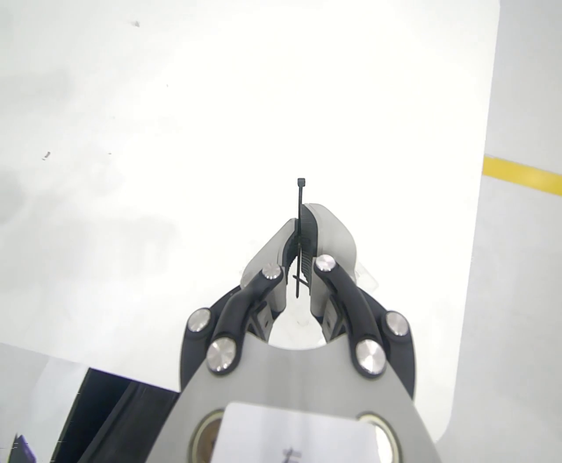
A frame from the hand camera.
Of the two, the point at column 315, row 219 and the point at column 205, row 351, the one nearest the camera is the point at column 205, row 351.
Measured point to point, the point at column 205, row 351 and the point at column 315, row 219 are 7.1 centimetres apart.
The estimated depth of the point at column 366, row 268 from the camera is 22.3 centimetres.
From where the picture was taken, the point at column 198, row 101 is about 25.2 centimetres away.
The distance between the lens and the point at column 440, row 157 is 24.3 centimetres.
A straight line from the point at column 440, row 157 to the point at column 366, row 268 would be 16.7 centimetres long.
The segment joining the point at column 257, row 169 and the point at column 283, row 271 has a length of 17.8 centimetres.
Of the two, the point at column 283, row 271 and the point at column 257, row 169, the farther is the point at column 257, row 169.
